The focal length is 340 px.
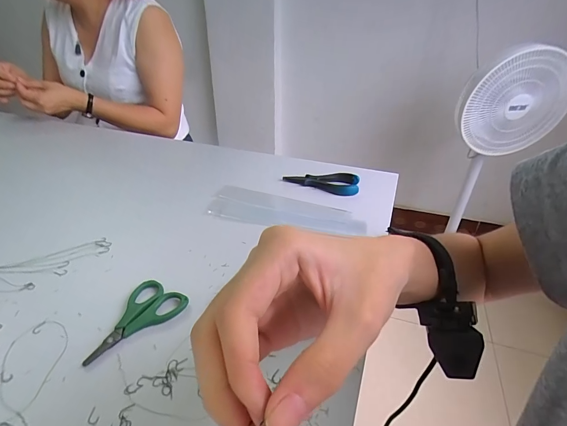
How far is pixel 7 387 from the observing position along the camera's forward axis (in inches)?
10.66

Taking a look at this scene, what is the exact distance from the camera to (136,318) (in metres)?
0.319

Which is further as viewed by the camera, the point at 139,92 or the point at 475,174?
the point at 475,174

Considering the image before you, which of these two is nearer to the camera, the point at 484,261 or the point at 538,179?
the point at 538,179

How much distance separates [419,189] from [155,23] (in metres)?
1.374

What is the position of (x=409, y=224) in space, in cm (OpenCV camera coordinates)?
(66.7, 6.2, 177.4)

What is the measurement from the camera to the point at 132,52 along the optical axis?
2.856 feet

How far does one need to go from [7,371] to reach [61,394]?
6.0cm

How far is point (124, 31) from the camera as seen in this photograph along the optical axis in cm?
85.1

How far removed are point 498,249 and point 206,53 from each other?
1.591m

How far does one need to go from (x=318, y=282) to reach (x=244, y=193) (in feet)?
1.247

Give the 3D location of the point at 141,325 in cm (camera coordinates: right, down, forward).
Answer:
(-13.3, 10.5, 31.5)

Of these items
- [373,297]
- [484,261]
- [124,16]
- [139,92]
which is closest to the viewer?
[373,297]

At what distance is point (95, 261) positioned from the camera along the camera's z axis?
15.54 inches

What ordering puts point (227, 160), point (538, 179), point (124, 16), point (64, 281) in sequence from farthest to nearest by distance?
1. point (124, 16)
2. point (227, 160)
3. point (64, 281)
4. point (538, 179)

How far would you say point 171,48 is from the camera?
87.9cm

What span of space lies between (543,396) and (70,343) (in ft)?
1.196

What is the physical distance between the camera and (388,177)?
23.32 inches

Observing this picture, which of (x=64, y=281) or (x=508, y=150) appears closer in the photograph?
(x=64, y=281)

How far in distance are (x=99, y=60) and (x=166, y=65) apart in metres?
0.178

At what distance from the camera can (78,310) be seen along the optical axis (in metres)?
0.334

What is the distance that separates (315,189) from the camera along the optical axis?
0.538 meters

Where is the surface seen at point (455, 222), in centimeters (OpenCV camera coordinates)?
(62.4, 3.6, 121.9)
